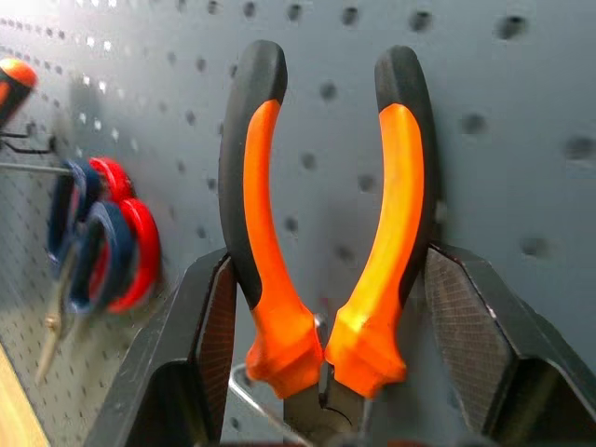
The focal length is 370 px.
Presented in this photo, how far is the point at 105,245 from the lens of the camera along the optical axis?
0.190 m

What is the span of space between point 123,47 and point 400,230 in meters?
0.190

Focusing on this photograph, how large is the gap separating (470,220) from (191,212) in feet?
0.386

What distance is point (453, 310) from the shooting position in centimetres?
8.0

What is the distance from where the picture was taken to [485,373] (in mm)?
66

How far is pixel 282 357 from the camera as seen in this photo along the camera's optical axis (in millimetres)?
87

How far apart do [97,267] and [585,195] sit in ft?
0.687

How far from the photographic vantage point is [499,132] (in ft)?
0.308

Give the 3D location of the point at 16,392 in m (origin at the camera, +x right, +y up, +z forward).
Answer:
(-0.265, -0.161, 0.344)

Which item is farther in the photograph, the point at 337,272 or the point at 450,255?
the point at 337,272

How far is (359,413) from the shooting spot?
9.3 cm

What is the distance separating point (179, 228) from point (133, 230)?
2.8cm

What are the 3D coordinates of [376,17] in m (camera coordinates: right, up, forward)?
(0.025, 0.064, 0.112)

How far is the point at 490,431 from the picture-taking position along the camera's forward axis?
0.217 feet

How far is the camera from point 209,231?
0.529 ft

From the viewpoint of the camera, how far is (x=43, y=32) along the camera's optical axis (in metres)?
0.270

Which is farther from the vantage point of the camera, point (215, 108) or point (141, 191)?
point (141, 191)

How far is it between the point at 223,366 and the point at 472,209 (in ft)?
0.244

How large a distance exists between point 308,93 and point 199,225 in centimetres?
7.6

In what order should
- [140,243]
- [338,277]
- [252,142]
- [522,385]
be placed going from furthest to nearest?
[140,243] > [338,277] > [252,142] > [522,385]

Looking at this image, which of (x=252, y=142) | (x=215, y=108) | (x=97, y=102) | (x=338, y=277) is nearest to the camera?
(x=252, y=142)

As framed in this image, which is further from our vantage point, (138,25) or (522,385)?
(138,25)

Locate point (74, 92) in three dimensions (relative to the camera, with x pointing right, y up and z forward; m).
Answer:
(-0.148, 0.088, 0.242)
